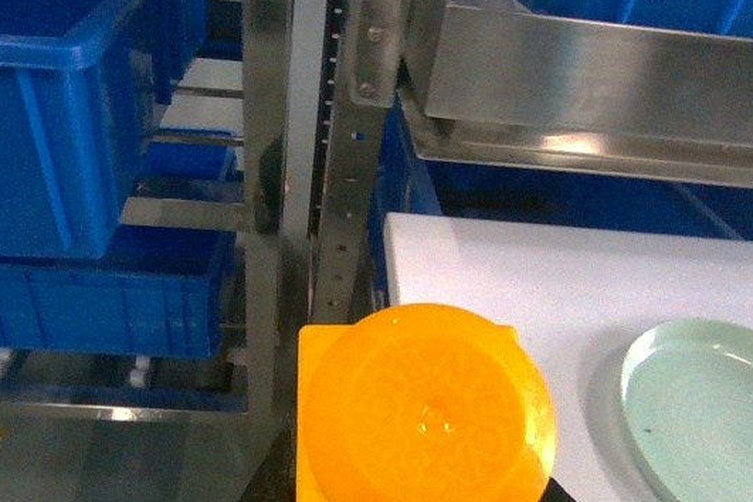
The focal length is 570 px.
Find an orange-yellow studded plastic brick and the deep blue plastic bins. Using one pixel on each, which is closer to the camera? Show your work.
Orange-yellow studded plastic brick: pixel (419, 470), depth ~ 6.4 cm
Deep blue plastic bins: pixel (6, 128), depth ~ 38.9 cm
Comparison: 6.4 < 38.9
Closer: orange-yellow studded plastic brick
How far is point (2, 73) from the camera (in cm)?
36.5
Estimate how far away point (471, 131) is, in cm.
42.4
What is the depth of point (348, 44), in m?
0.489
